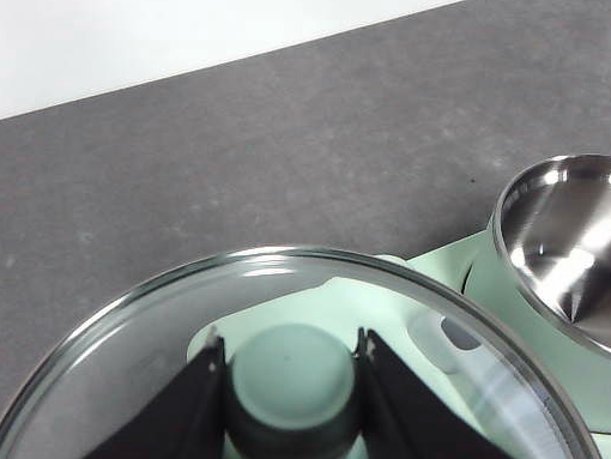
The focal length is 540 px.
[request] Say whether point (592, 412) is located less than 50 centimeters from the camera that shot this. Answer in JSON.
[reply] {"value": true}
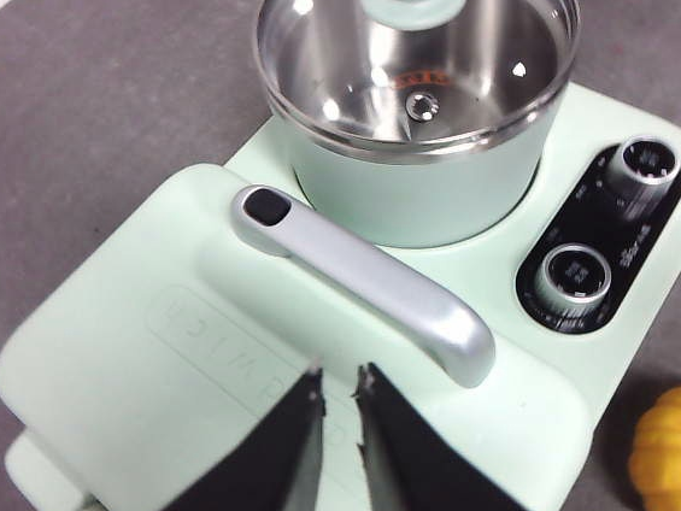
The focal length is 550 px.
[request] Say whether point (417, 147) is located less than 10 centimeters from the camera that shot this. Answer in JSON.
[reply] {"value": false}
